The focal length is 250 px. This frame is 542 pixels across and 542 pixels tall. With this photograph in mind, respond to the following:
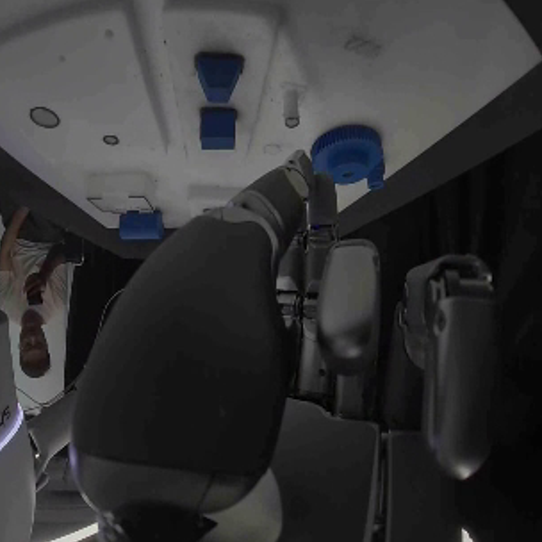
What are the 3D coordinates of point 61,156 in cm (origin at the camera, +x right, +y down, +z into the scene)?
(-17.2, -7.5, 14.3)

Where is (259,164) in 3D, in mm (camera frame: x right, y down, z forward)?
(-10, -79, 215)

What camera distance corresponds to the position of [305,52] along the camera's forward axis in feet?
0.351

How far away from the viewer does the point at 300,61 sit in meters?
0.112

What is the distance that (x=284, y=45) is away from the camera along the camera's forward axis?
4.05 inches

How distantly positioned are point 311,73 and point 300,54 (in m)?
0.015

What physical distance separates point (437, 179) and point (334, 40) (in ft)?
0.739

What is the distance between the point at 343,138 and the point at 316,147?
1.01 inches

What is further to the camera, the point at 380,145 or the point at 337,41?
the point at 380,145

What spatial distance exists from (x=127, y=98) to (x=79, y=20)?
0.167 ft

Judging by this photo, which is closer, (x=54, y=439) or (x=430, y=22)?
(x=430, y=22)

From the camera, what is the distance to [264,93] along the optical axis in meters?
0.135

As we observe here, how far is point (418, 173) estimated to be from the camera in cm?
23.7

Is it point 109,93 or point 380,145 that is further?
point 380,145

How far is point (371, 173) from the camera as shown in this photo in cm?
20.3

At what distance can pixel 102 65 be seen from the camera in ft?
0.278

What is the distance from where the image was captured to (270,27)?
0.278 feet

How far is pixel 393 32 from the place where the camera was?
0.299 ft

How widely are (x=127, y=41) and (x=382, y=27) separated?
124 millimetres

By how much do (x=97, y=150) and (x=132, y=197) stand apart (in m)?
0.059

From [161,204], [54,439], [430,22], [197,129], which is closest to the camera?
[430,22]

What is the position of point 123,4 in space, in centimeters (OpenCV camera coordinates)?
(-6.0, -8.9, 6.4)

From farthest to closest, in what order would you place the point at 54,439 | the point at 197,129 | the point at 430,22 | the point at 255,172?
the point at 54,439
the point at 255,172
the point at 197,129
the point at 430,22
